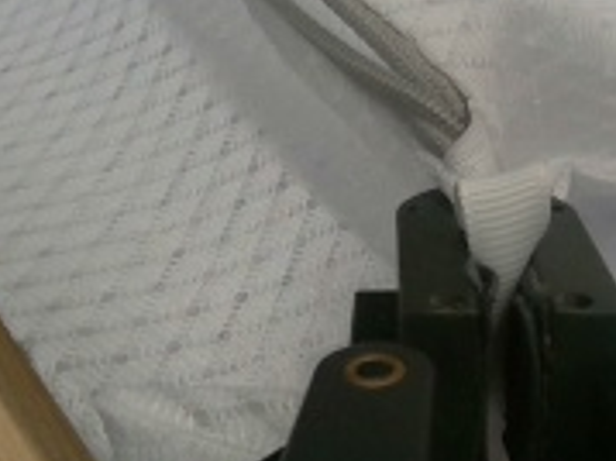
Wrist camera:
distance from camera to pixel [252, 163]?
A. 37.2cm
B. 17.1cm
B.

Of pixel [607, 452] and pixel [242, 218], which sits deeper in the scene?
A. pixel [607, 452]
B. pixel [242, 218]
B.

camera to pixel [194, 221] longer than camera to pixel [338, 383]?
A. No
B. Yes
B.

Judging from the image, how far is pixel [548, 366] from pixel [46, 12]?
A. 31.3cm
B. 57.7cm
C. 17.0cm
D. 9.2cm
C.

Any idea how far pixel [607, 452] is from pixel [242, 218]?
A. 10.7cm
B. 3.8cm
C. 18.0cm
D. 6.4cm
A.

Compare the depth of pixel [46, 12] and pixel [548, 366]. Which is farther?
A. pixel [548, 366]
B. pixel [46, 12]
B.

